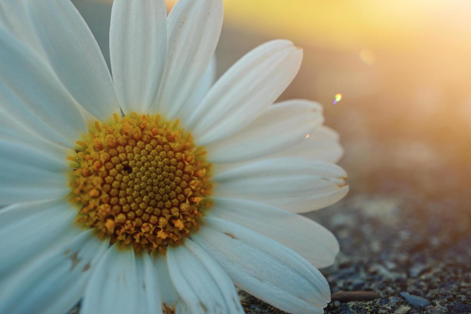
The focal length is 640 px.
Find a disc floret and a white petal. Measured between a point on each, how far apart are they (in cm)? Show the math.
Disc floret: pixel (140, 181), depth ≈ 7.2 cm
White petal: pixel (284, 183), depth ≈ 7.5 cm
Gap across the image ≈ 1.7 cm
Depth gap = 7.5 - 7.2 = 0.3 cm
Distance = √(gap across the image² + depth gap²) = √(1.7² + 0.3²) = 1.7 cm
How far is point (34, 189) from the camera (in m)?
0.065
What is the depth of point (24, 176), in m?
0.064
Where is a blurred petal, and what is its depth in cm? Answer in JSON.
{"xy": [245, 90], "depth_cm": 7.6}
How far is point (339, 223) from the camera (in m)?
0.100
